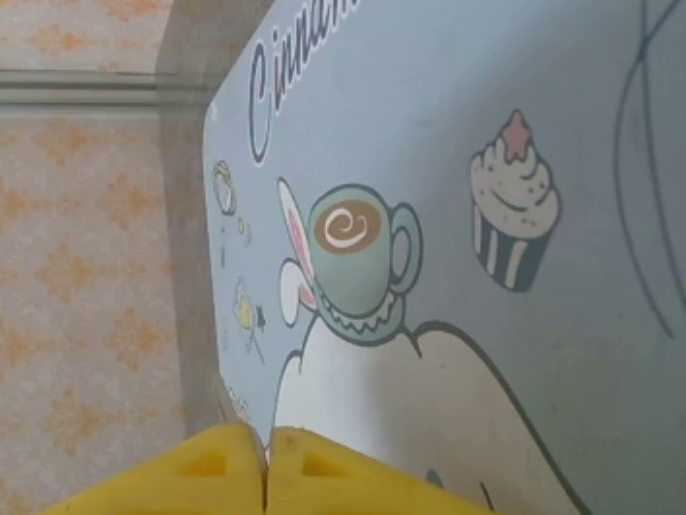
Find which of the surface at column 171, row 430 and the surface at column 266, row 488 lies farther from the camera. surface at column 171, row 430
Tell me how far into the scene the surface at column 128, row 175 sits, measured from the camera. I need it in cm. 77.5
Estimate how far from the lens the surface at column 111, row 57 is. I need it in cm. 73.0
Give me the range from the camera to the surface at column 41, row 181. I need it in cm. 74.1
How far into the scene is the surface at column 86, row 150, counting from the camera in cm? 76.5
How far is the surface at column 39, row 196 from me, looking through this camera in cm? 73.6
